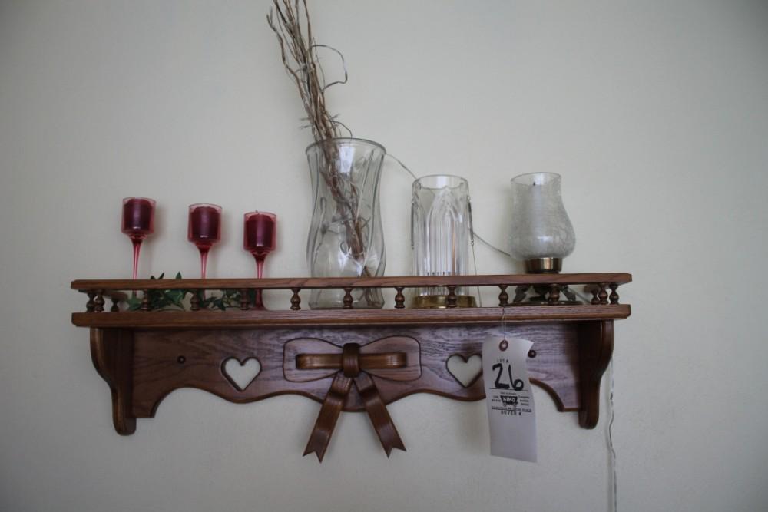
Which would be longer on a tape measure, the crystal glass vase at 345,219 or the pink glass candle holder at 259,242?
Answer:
The crystal glass vase.
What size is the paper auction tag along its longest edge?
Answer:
173 millimetres.
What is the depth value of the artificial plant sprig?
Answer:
938 millimetres.
